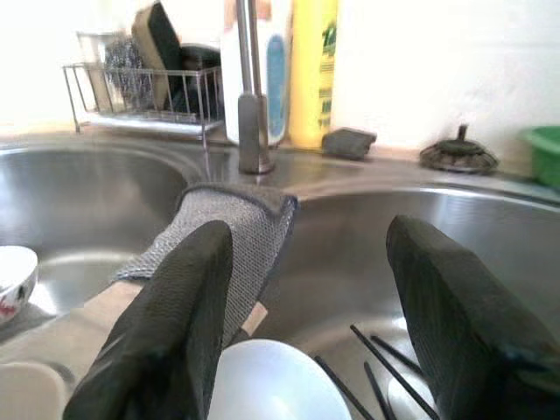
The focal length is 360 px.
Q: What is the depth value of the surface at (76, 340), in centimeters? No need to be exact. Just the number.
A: 16
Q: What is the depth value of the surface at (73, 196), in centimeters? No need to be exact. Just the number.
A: 45
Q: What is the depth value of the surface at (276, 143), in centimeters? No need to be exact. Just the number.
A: 40
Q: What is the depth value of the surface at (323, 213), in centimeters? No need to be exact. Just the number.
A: 32
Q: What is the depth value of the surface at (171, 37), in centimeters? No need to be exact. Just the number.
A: 41
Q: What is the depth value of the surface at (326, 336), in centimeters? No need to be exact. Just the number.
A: 34
